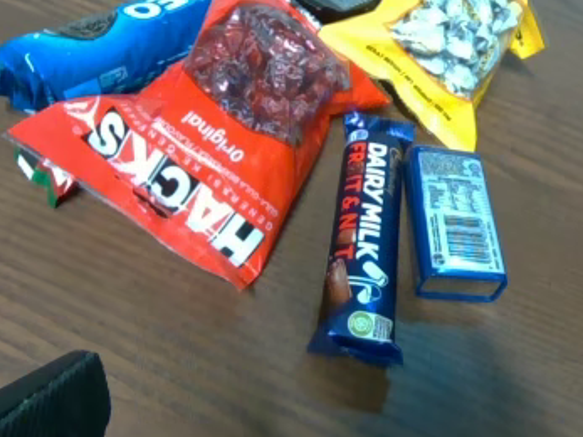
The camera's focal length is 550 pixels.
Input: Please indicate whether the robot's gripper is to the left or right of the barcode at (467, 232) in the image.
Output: Left
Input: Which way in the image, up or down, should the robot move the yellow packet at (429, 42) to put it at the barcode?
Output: Down
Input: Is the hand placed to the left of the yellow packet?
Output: Yep
